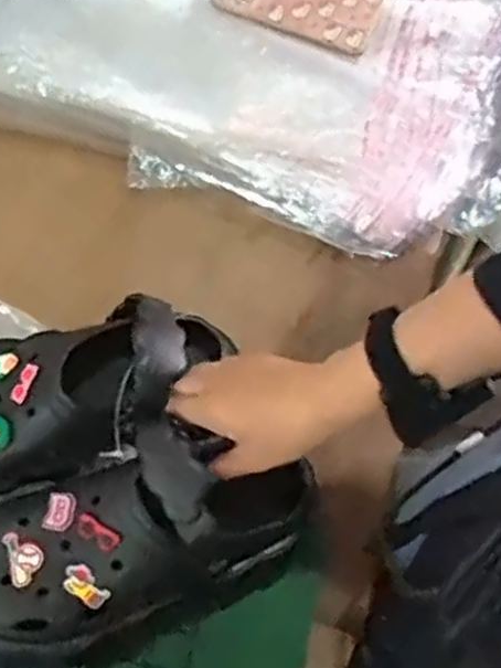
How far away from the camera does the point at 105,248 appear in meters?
0.75

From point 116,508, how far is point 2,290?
0.28 metres

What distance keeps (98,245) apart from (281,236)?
0.17 metres

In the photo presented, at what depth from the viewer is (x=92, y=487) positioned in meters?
0.58

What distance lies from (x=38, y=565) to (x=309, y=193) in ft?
1.22

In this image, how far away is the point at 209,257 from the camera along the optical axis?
0.74 meters

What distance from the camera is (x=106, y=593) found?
0.57 metres

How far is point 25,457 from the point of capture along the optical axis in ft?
1.97

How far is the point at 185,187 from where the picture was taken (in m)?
0.74

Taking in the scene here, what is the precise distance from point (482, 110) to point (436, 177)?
0.10 meters

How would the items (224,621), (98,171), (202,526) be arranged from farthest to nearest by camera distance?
(98,171) → (224,621) → (202,526)

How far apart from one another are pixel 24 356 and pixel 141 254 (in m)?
0.17

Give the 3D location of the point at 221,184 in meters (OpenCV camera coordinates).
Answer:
(-0.027, -0.136, 0.729)

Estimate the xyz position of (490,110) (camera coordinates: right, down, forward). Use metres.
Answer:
(0.225, -0.209, 0.750)

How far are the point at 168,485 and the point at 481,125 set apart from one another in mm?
445

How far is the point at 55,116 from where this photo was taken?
29.78 inches

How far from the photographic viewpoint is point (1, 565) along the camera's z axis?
0.57 meters

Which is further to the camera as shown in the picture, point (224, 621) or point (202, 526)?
point (224, 621)

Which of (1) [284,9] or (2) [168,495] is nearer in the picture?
(2) [168,495]

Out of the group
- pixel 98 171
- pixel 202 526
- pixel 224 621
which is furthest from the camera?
pixel 98 171

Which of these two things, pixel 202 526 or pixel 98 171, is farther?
pixel 98 171

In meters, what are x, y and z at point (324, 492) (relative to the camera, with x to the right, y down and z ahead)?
(0.058, 0.123, 0.650)

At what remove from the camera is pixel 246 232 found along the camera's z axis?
2.409ft
